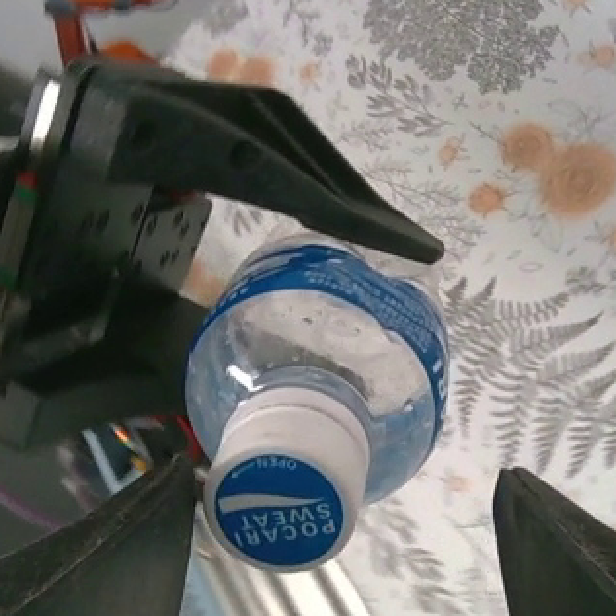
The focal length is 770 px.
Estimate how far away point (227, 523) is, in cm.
14.4
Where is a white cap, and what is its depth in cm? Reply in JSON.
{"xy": [285, 482], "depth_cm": 13.9}
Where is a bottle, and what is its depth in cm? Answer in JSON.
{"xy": [316, 385], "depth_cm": 15.9}
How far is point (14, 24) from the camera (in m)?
0.64
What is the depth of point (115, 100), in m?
0.17
